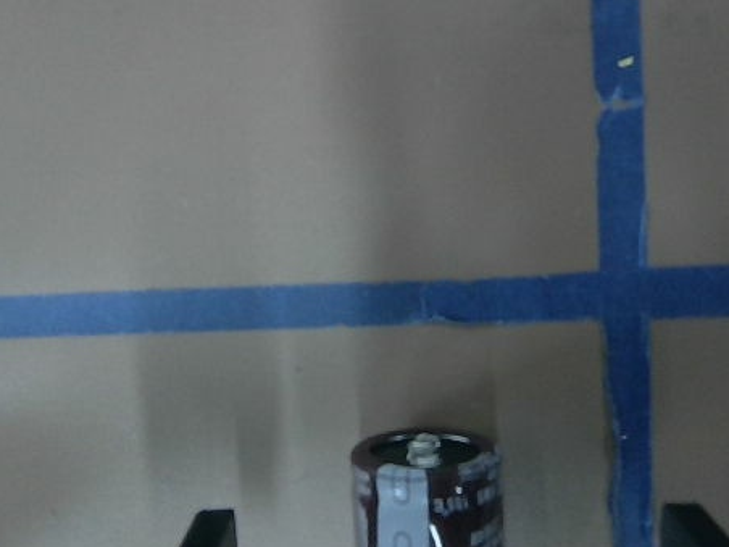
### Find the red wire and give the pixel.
red wire not visible

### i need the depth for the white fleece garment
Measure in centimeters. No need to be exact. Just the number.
no white fleece garment in view

